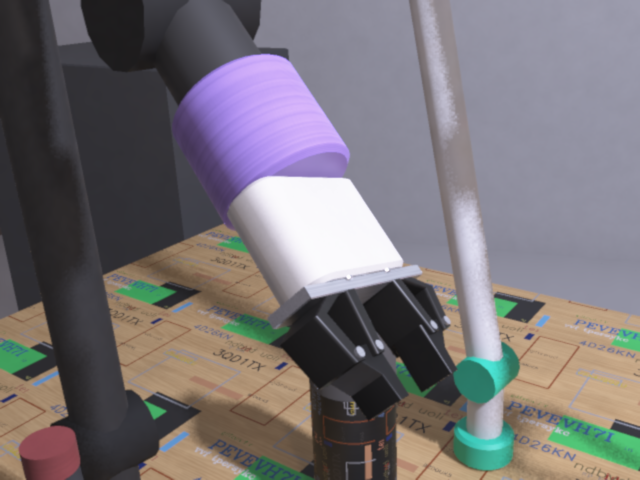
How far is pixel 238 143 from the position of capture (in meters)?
0.32

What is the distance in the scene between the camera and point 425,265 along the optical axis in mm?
3441

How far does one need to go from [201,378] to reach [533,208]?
8.980 ft

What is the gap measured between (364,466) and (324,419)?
6.3 centimetres

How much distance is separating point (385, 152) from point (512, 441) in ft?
9.41

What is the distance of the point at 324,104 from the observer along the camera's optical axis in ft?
11.83

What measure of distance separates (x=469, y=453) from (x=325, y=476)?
0.18m

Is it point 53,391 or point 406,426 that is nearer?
point 406,426

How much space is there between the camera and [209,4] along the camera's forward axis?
1.158 ft

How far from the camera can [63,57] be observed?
1.93 meters

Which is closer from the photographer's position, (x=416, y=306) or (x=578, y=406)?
(x=416, y=306)

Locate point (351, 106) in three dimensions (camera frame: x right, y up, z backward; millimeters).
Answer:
(159, 673, -3563)

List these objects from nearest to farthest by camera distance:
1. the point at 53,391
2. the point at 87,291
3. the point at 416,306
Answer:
the point at 416,306, the point at 87,291, the point at 53,391

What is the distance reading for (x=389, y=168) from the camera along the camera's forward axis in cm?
361.3

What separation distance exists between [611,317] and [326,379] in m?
0.97

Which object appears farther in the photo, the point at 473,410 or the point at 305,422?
the point at 305,422

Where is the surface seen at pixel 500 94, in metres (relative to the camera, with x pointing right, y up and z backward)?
(0.844, 0.681, -3.306)

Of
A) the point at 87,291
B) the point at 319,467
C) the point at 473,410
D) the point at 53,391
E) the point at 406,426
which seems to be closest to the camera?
the point at 87,291

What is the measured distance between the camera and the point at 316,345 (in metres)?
0.28

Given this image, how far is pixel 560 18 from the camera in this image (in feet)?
10.20

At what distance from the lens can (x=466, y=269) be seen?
748 mm

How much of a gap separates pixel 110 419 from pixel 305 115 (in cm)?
38.6

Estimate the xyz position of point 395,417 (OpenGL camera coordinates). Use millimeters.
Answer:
(76, -180, -716)
